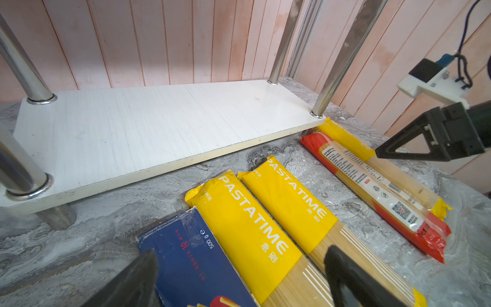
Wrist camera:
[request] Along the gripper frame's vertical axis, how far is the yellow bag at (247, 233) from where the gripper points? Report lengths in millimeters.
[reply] 86 millimeters down.
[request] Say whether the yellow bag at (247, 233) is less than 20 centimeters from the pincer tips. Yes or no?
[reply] Yes.
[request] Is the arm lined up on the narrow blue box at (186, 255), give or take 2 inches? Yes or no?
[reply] No.
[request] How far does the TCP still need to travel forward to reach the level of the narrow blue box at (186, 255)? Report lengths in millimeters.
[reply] 53 millimeters.
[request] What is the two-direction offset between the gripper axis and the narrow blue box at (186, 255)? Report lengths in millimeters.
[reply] 54 millimeters left, 73 millimeters down.
